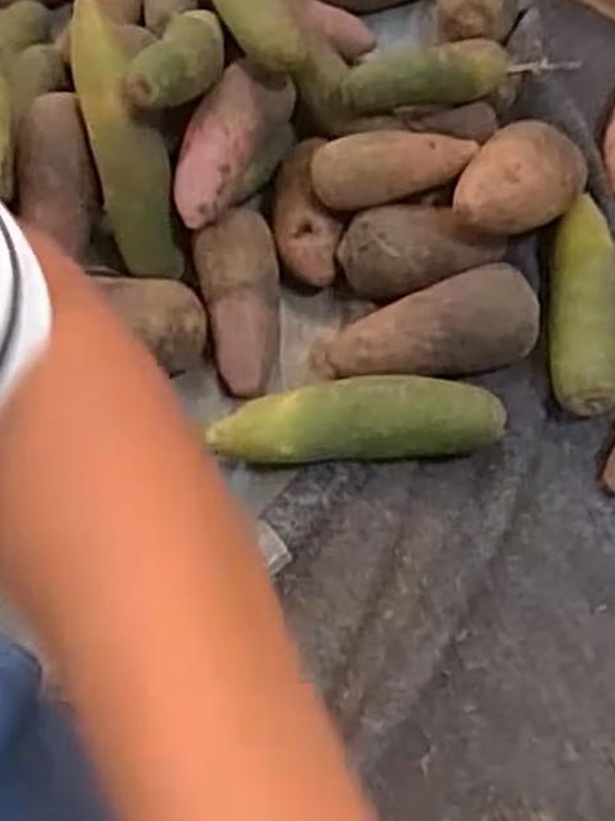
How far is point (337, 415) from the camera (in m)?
0.688
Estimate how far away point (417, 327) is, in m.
0.717
